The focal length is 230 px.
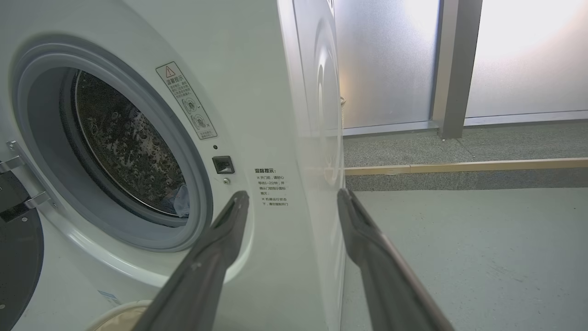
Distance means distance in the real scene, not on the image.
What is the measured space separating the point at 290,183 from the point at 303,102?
84 mm

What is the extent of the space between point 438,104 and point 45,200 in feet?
4.46

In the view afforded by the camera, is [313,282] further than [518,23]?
No

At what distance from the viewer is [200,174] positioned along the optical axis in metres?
0.28

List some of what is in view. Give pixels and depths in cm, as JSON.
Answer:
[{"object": "machine", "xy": [284, 91], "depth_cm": 19.7}]

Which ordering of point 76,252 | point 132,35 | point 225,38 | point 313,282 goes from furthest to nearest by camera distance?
point 76,252 > point 313,282 > point 132,35 > point 225,38

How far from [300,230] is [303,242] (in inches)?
0.72

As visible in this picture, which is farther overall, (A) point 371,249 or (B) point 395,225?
(B) point 395,225

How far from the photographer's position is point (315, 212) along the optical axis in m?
0.27

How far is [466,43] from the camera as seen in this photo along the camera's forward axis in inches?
33.34

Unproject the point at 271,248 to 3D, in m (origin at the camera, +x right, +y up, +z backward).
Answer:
(-0.026, -0.107, -0.290)

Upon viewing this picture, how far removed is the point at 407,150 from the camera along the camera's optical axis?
39.49 inches

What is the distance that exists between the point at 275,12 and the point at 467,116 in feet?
4.08

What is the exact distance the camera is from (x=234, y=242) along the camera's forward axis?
0.270ft

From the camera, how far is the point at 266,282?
32.7 centimetres

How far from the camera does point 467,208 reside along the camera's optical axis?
0.80 meters

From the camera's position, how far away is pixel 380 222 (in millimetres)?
814

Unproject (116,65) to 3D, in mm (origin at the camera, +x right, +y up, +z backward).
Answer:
(-191, 110, -241)
